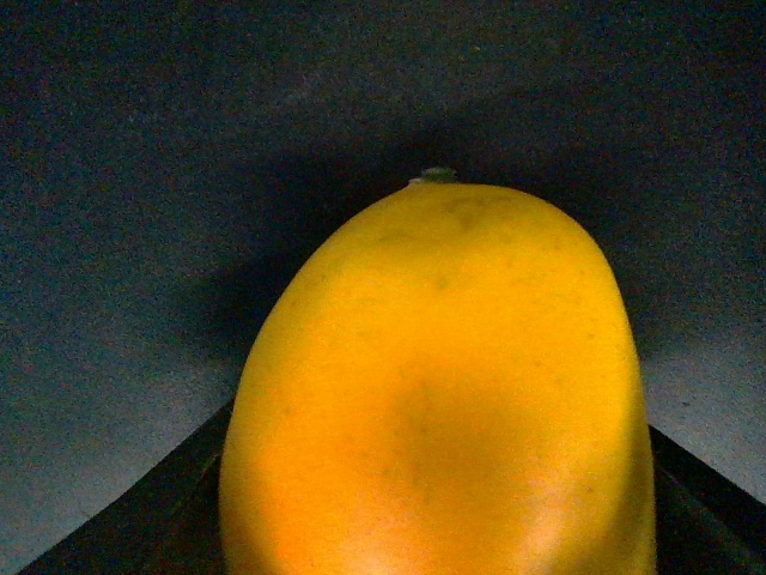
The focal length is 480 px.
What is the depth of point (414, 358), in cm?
6.3
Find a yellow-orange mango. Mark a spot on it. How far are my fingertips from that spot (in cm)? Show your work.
Where the fingertips would meet: pixel (420, 400), depth ≈ 10.0 cm
Yellow-orange mango: pixel (444, 382), depth ≈ 6.2 cm
Forward = object depth - fingertip depth = 6.2 - 10.0 = -3.8 cm
Right of the fingertips ≈ 0.0 cm
Down from the fingertips ≈ -1.1 cm
Distance = √(forward² + right² + down²) = √((-3.8)² + 0.0² + (-1.1)²) = 4.0 cm
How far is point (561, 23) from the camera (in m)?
0.094
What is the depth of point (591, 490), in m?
0.060
